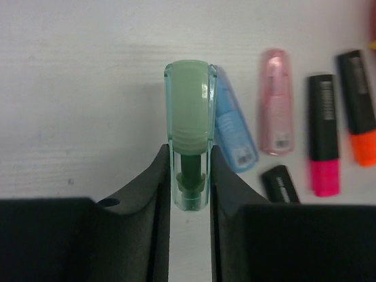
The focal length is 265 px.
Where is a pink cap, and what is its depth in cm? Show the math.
Position in the image: (325, 178)
Opposite edges: (325, 160), (325, 196)
Apparent span = 196 − 160 = 36 px
True span ≈ 3.1 cm
Distance = focal length × true span / apparent span = 265 × 3.1 / 36 = 22.8 cm
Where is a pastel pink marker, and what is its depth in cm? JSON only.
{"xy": [275, 101], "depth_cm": 20.9}
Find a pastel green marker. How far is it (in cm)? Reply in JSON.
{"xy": [189, 107], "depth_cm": 13.5}
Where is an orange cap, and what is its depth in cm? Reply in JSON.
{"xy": [367, 149], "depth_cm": 23.6}
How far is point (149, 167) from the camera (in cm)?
11.1
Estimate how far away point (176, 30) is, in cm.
19.3
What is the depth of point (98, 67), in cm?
18.1
